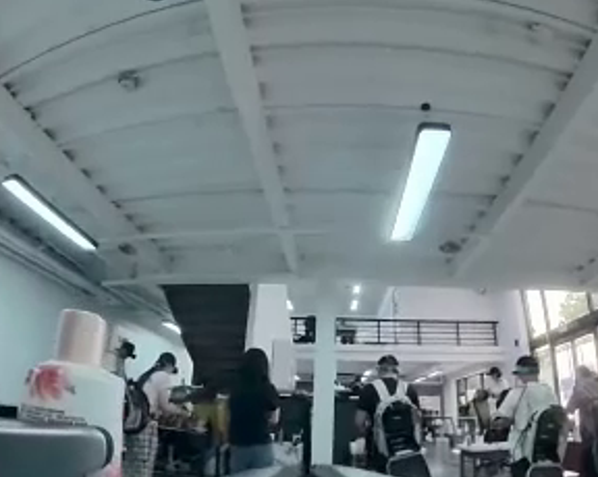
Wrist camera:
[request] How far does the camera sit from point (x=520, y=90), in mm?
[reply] About 1773 millimeters.
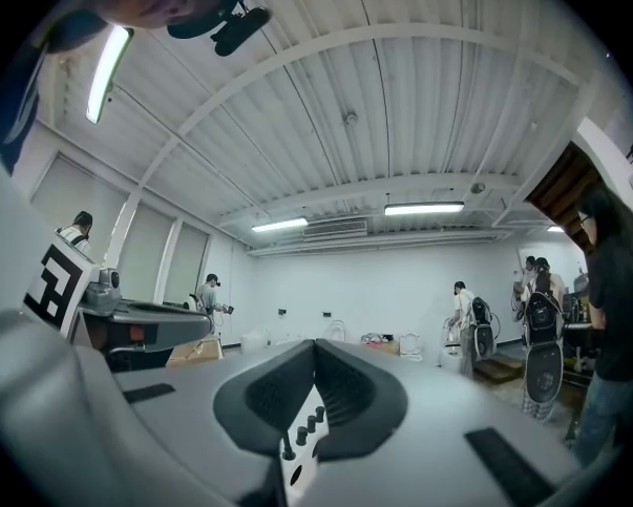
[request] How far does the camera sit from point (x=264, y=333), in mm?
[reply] About 3567 millimeters.
